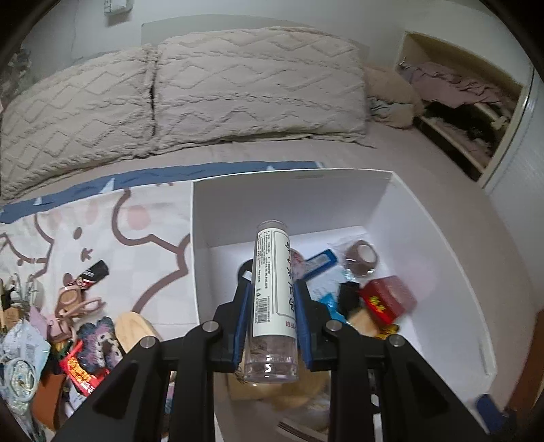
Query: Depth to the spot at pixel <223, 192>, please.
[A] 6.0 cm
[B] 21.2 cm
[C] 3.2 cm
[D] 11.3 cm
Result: B
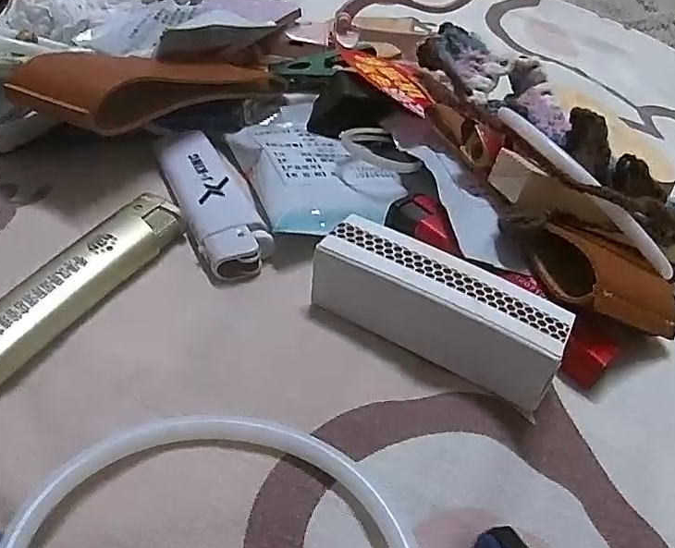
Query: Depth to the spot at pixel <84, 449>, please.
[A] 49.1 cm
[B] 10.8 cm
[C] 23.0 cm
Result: B
